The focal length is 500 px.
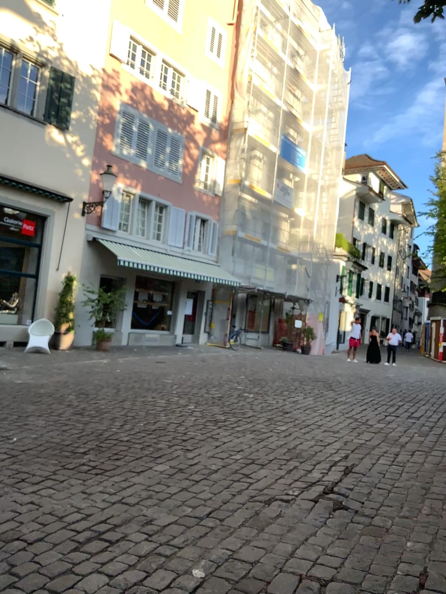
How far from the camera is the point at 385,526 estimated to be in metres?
2.98

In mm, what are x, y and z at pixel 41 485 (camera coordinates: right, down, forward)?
(-1267, 1367, 3496)

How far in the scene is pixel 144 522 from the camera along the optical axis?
2951mm

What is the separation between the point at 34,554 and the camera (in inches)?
100.0

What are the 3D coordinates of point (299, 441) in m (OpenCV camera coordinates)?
(0.76, 1.48, 4.89)

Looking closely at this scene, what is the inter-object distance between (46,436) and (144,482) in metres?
1.63

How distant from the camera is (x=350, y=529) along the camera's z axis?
293 cm

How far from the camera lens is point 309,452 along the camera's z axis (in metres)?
4.51

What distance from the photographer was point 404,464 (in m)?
4.23

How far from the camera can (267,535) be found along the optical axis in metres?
2.81

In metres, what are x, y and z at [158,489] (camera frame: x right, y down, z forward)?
(-0.45, 1.40, 3.49)

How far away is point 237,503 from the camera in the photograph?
10.7 ft

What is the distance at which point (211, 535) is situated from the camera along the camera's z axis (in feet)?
9.16

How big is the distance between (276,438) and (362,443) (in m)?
0.83
